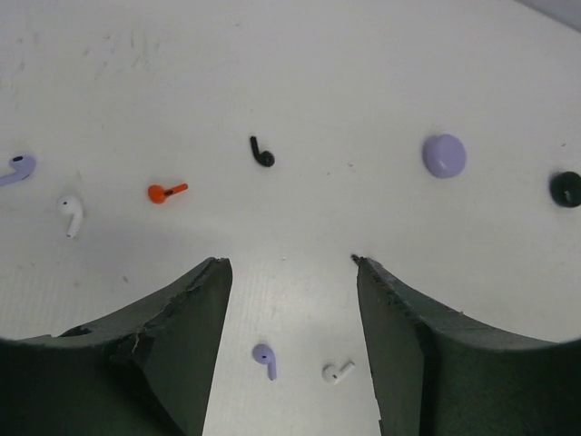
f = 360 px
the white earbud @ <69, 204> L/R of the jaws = left
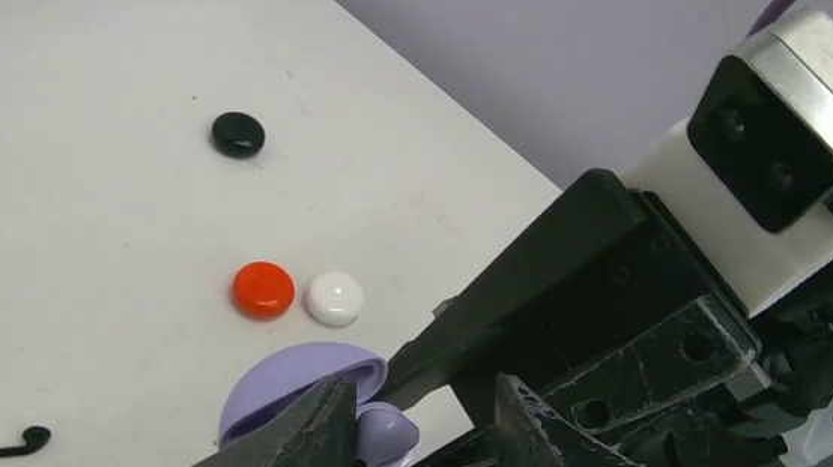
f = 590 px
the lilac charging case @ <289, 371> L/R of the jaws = left
